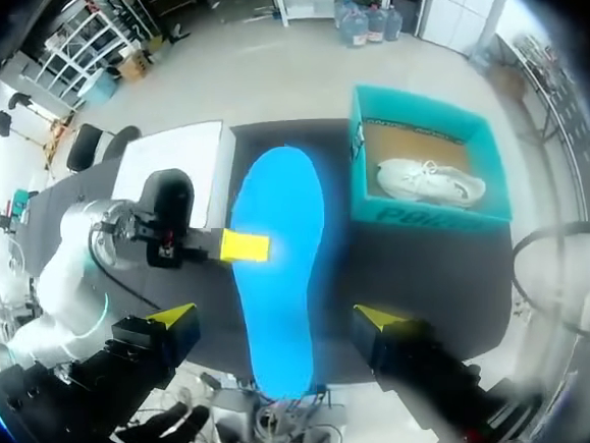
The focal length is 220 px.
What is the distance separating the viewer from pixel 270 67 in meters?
1.612

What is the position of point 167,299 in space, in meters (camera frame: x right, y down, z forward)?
(-0.360, 0.223, 0.506)

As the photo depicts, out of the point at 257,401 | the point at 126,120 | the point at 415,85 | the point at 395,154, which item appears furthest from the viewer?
the point at 126,120

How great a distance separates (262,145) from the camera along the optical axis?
0.567m

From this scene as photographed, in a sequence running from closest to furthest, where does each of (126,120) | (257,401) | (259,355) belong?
(259,355) < (257,401) < (126,120)

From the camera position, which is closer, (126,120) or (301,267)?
(301,267)

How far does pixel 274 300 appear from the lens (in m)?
0.177

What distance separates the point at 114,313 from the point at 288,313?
0.759 metres

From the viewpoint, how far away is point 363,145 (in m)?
0.369

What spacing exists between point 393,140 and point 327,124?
0.626 ft

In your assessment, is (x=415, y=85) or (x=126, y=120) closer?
(x=415, y=85)

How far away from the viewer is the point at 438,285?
0.446 meters

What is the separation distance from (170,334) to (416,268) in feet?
1.741

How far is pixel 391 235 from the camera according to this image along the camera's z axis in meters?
0.485

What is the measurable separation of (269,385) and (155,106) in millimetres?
2533

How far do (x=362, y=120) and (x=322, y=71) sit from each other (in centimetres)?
144.1

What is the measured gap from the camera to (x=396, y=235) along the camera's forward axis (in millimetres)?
484

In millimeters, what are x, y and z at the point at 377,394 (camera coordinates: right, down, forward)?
(557, 1085, 965)

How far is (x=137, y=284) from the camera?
0.524 m

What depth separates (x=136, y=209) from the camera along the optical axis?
182 mm

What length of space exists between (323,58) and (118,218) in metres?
2.119

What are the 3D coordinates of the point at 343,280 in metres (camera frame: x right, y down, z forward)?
(0.114, 0.135, 0.476)

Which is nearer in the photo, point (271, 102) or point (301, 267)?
point (301, 267)
